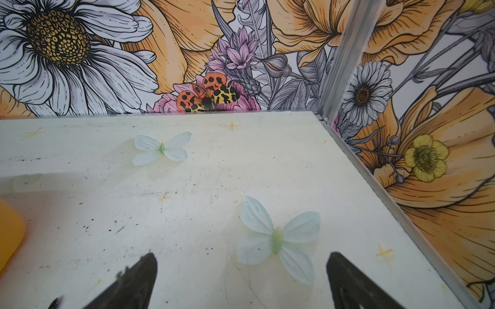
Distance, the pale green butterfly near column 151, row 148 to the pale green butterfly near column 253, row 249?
approx. 236mm
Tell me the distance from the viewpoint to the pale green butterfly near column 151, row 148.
approx. 308mm
